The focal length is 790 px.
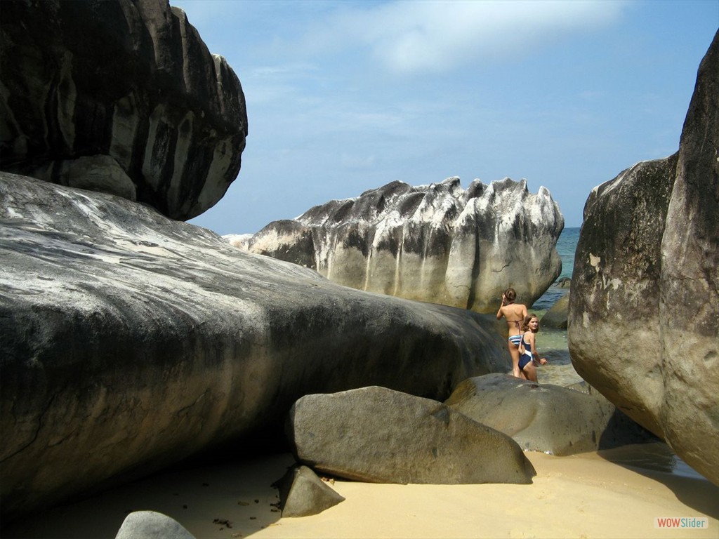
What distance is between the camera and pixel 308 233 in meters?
14.8

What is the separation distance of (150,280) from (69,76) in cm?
335

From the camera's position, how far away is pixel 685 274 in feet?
11.2

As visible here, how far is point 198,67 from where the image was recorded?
7.71 m

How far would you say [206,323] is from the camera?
383cm

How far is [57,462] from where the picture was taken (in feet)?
10.2

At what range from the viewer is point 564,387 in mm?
6059

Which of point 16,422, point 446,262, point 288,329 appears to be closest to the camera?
point 16,422

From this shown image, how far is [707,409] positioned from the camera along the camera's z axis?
330cm

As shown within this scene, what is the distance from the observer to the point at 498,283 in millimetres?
13758

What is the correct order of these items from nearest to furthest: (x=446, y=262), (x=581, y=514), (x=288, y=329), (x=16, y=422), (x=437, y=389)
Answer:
(x=16, y=422)
(x=581, y=514)
(x=288, y=329)
(x=437, y=389)
(x=446, y=262)

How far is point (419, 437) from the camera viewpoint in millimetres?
4148

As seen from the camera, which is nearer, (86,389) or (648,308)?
(86,389)

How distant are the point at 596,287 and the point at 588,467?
1.32 meters

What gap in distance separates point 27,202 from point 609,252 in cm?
369

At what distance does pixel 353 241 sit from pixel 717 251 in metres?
11.1

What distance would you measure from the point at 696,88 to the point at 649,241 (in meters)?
0.78

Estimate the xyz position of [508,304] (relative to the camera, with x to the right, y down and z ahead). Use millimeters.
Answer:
(1695, 405, 9000)

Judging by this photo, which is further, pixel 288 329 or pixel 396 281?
pixel 396 281

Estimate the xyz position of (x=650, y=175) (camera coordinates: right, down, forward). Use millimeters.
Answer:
(1461, -471, 3959)

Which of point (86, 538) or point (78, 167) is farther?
point (78, 167)

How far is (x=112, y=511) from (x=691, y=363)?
8.52ft

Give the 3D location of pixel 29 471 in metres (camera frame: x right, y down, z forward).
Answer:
(-1.25, 0.77, 3.00)
